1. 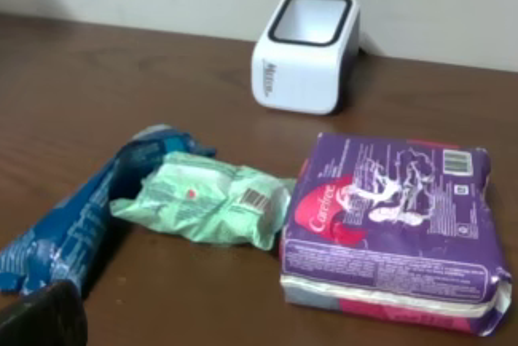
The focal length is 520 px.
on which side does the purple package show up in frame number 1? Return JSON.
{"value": "right"}

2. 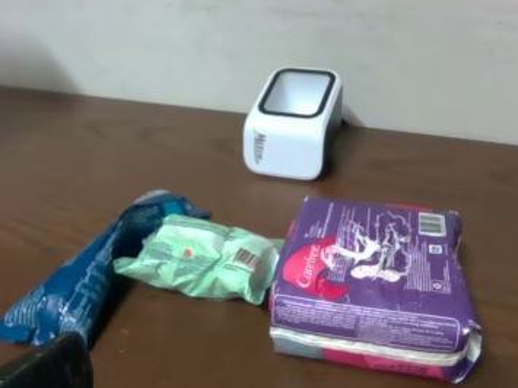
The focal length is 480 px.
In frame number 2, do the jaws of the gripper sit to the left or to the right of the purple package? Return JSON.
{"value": "left"}

